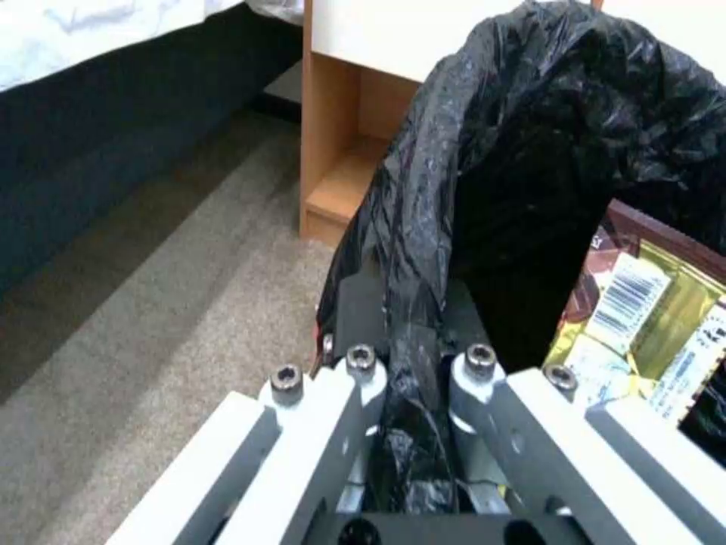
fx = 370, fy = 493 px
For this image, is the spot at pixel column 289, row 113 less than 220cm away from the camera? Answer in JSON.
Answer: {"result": true}
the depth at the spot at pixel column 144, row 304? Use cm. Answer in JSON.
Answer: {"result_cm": 58.7}
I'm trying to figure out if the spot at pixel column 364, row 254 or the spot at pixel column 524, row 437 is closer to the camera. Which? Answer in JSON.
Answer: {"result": "spot at pixel column 524, row 437"}
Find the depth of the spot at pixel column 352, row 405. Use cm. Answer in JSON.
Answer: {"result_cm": 8.0}
